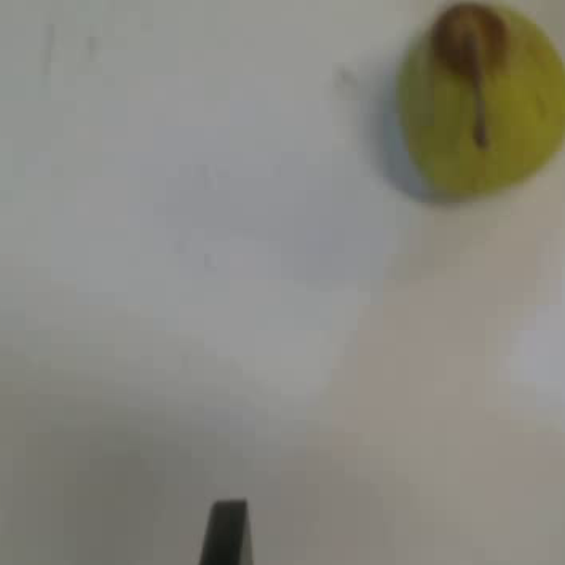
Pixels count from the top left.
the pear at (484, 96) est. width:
7.2 centimeters.
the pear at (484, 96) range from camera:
39.6 centimeters.
